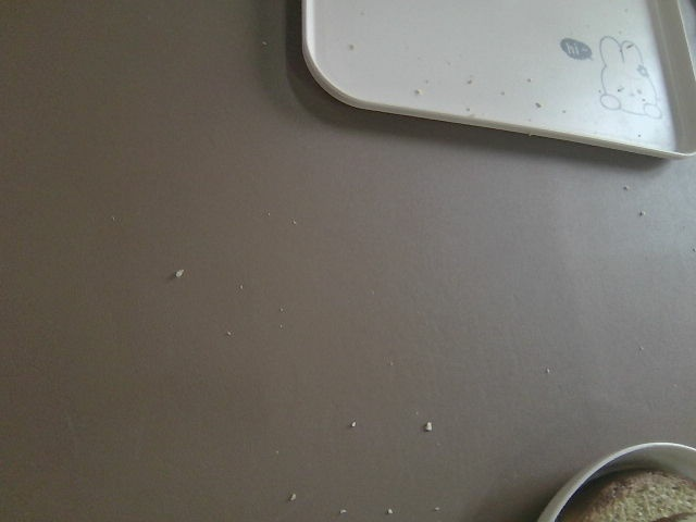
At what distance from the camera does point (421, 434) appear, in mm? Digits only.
253
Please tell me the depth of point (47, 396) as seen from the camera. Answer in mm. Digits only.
202
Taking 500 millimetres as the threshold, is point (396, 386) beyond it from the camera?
No
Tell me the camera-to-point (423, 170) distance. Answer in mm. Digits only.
290
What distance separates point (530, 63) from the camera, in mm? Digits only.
338
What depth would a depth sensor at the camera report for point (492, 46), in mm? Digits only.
329
